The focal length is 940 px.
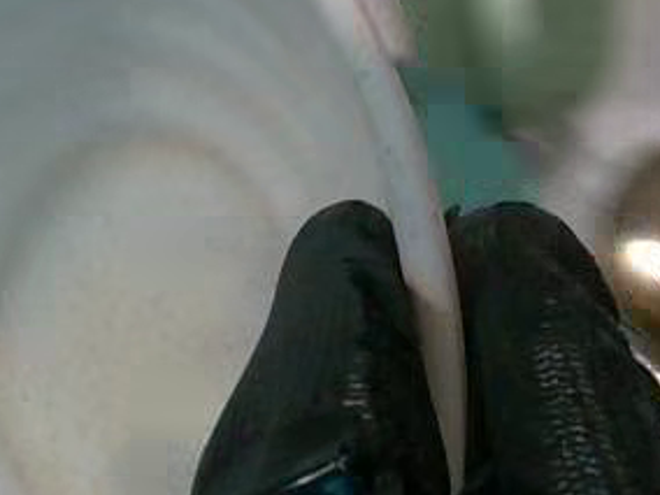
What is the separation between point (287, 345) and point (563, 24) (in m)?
0.27

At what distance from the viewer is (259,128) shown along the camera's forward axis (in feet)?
0.40

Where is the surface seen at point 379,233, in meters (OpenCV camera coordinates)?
(0.004, -0.001, 0.078)

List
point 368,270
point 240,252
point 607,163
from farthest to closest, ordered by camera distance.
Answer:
1. point 607,163
2. point 240,252
3. point 368,270

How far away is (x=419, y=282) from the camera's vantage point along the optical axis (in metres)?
0.08

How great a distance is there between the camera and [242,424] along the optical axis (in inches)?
2.66

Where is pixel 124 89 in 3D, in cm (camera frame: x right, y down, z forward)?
(-2.9, -2.3, 13.5)

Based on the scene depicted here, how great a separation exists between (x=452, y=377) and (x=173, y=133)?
72 millimetres

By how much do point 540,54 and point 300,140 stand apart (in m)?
0.22

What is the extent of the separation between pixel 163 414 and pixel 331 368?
0.08m

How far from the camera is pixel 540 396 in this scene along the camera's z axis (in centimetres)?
6.5

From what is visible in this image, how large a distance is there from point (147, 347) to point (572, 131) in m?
0.23

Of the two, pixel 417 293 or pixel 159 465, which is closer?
pixel 417 293

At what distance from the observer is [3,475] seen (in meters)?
0.16

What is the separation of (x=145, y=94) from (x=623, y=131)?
0.24 m

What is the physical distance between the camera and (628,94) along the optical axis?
1.115ft

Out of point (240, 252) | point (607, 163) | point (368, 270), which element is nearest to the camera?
point (368, 270)

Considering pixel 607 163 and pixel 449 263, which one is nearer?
pixel 449 263

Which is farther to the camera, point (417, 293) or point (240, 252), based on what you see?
point (240, 252)

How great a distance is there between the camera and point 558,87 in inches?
13.13

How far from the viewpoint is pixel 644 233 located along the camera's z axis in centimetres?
30.4

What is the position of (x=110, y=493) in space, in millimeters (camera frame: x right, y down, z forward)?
(-33, 37, 146)

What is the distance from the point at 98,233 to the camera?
14.4cm
